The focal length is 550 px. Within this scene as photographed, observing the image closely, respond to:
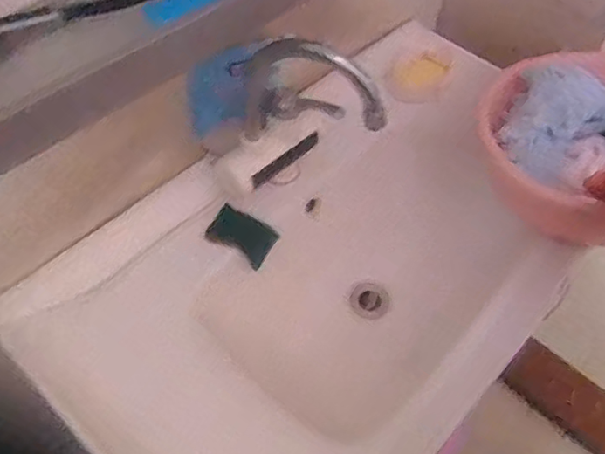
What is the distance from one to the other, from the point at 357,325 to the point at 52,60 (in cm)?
53.0

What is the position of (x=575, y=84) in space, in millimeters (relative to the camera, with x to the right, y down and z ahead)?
(357, -186, 705)

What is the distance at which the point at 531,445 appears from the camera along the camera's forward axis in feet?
4.427

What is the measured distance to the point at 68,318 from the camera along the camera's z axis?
0.628 m

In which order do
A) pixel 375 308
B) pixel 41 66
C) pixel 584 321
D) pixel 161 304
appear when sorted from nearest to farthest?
pixel 41 66, pixel 161 304, pixel 375 308, pixel 584 321

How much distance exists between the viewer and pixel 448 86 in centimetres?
84.5

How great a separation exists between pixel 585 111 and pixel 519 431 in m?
0.962

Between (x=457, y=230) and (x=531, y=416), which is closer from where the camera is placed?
(x=457, y=230)

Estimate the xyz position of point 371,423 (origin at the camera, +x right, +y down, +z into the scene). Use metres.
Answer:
(0.086, 0.245, 0.682)

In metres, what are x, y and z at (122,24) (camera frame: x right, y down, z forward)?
(-0.144, -0.163, 0.453)

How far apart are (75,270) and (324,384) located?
330 millimetres

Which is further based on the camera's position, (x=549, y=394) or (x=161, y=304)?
(x=549, y=394)

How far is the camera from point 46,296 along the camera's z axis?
0.627 m

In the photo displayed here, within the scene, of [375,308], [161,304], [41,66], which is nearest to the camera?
[41,66]

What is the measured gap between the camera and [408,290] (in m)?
0.853

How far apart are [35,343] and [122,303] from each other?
0.323ft

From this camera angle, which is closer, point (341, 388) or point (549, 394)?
point (341, 388)

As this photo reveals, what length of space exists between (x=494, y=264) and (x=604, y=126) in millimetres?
295

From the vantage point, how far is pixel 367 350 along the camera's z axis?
780 millimetres

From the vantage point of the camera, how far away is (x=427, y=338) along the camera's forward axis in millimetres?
838

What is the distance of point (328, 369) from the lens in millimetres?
721

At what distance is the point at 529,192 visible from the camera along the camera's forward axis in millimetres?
632

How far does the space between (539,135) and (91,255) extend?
1.908 ft
